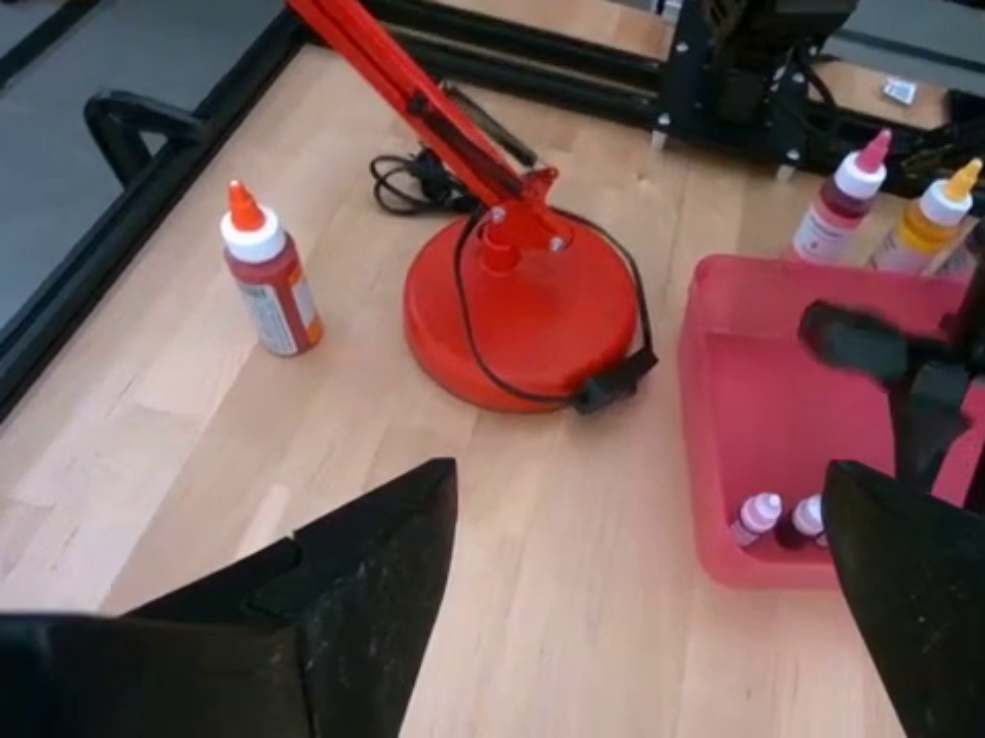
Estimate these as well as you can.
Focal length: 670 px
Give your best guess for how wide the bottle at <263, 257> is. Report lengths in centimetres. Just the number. 3.3
